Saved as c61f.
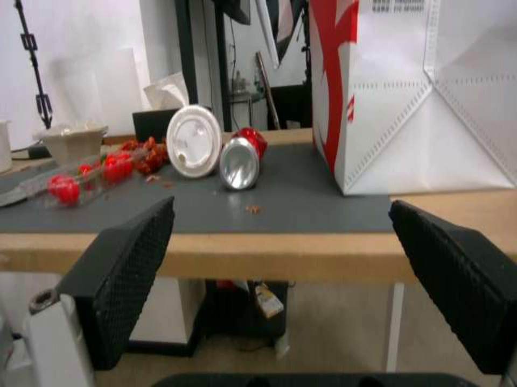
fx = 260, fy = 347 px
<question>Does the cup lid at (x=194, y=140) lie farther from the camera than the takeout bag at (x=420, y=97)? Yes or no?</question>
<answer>yes</answer>
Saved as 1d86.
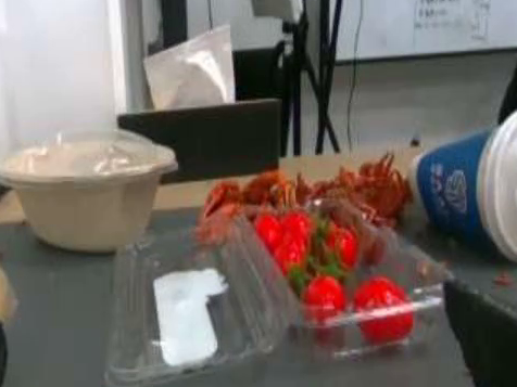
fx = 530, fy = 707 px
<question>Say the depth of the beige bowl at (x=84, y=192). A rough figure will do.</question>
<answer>18 inches</answer>
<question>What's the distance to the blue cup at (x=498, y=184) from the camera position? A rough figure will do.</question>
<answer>17 inches</answer>
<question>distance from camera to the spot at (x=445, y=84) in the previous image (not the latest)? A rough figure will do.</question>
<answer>11 inches</answer>
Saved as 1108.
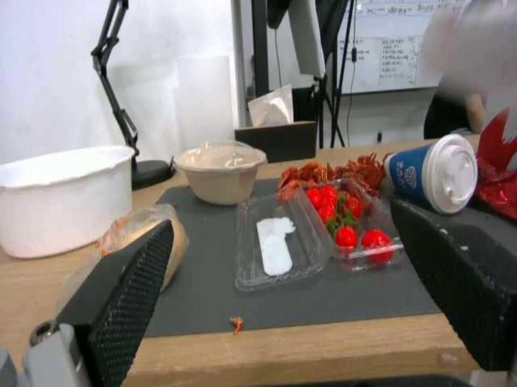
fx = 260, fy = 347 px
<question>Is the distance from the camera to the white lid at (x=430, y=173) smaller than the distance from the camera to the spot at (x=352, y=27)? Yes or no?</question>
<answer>yes</answer>
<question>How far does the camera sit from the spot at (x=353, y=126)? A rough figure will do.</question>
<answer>114 inches</answer>
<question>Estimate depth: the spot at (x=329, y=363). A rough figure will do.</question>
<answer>8 inches</answer>
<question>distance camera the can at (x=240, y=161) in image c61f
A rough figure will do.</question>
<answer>14 inches</answer>
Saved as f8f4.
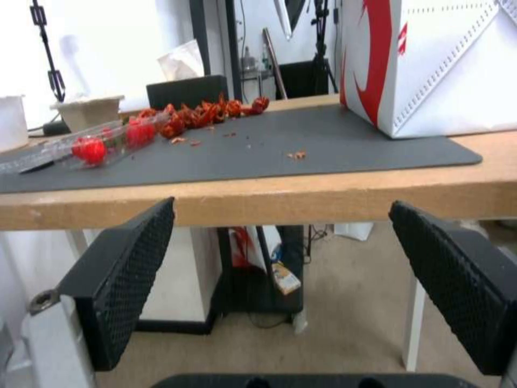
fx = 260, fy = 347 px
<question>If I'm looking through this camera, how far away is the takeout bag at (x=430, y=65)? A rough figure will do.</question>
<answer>11 inches</answer>
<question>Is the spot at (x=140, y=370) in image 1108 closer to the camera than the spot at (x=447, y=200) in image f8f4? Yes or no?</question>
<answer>no</answer>
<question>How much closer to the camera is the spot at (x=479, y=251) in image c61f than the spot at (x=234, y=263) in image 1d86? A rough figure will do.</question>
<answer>13 inches</answer>
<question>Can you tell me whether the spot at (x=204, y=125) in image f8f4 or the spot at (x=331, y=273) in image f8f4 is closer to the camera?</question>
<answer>the spot at (x=204, y=125) in image f8f4</answer>
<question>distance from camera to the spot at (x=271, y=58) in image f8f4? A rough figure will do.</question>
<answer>106 inches</answer>
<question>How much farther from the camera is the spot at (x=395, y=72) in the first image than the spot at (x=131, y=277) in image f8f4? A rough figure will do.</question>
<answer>8 inches</answer>
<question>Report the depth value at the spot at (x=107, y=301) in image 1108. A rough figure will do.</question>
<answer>3 inches</answer>
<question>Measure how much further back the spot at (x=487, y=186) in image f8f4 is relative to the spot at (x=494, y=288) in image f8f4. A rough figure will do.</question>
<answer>4 inches</answer>
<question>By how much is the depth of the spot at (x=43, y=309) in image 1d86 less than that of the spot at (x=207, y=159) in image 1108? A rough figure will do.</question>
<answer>7 inches</answer>
